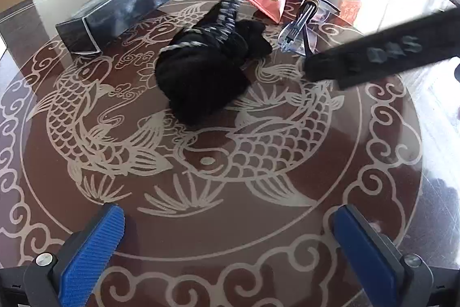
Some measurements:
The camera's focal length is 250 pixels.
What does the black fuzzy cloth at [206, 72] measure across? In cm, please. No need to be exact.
Roughly 5 cm
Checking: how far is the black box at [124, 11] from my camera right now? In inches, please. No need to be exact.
Roughly 7 in
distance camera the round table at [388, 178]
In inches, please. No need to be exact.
Roughly 5 in
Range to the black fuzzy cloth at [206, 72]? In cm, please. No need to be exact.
Roughly 13 cm
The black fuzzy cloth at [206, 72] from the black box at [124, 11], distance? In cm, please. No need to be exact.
Roughly 11 cm
